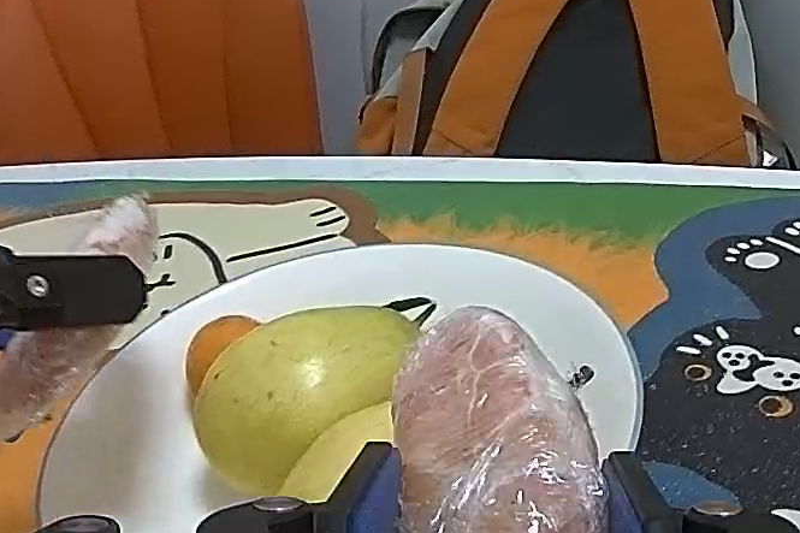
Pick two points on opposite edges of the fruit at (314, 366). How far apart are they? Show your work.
Real size ≈ 7.6 cm
Opposite edges: (207, 457), (385, 308)
Size in pixels = √((385 − 207)² + (457 − 308)²) = 232 px
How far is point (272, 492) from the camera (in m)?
0.268
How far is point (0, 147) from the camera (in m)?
1.045
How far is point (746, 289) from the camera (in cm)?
38.0
